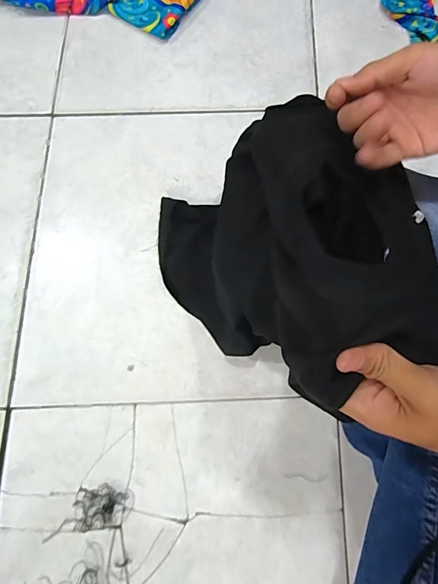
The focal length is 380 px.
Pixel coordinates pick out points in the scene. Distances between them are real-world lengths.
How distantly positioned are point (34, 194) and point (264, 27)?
432mm

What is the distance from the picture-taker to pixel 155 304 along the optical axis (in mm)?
531

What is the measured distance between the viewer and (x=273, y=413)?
0.506 metres

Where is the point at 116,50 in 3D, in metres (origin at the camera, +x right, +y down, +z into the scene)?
(-0.158, -0.387, 0.566)

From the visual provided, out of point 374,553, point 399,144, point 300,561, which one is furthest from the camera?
point 300,561

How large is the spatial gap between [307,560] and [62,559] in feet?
0.900

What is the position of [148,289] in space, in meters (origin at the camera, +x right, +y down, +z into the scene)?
(-0.084, -0.015, 0.533)

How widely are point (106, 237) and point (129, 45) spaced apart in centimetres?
30.9

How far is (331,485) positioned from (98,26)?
0.732 meters

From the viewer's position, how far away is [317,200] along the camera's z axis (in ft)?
0.946

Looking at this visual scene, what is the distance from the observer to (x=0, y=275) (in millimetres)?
572

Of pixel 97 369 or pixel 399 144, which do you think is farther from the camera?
pixel 97 369

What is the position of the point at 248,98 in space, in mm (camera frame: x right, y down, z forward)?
(46, -298, 525)

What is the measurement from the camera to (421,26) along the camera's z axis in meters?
0.468

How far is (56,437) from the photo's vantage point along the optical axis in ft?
1.795

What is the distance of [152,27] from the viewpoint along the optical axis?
54.3cm

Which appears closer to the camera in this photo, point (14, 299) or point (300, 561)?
point (300, 561)

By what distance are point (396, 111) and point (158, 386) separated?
0.421m

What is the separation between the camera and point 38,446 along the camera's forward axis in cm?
54.9

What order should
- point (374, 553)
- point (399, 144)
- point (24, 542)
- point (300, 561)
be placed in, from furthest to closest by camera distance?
point (24, 542) → point (300, 561) → point (374, 553) → point (399, 144)

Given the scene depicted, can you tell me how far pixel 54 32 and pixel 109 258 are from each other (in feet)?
1.262

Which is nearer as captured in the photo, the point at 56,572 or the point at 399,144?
the point at 399,144

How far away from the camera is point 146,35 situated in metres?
0.551
